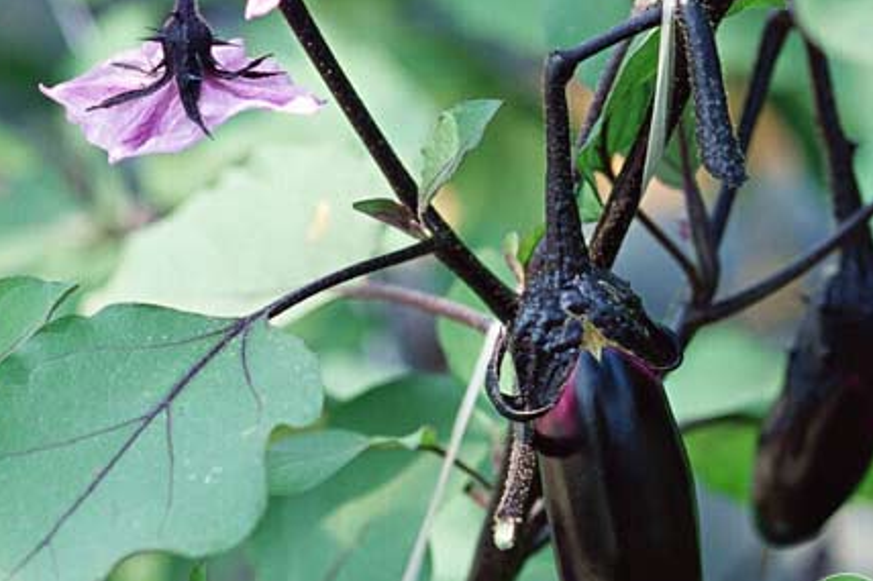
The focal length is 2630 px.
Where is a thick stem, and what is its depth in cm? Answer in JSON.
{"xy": [390, 160], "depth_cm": 54.7}
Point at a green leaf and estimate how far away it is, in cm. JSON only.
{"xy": [255, 233], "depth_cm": 67.9}
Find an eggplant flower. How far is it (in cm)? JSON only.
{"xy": [174, 92], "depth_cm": 53.4}
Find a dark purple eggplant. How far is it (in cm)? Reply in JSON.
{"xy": [835, 396], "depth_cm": 66.6}
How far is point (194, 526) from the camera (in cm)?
51.1
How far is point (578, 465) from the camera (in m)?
0.514
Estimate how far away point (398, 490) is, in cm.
73.1
